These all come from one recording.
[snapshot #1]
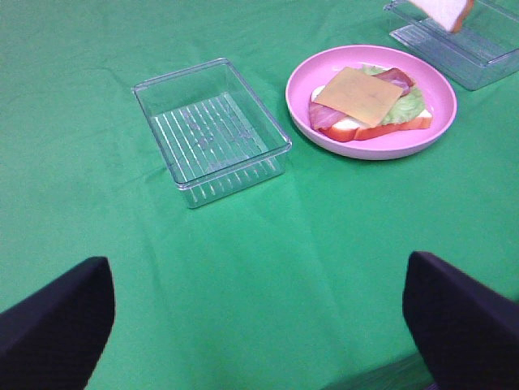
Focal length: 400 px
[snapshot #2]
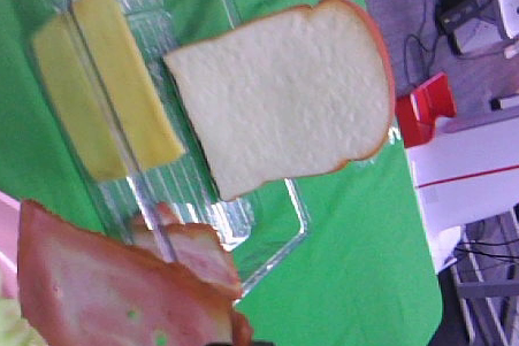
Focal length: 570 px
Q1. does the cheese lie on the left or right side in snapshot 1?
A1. right

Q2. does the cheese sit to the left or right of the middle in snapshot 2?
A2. left

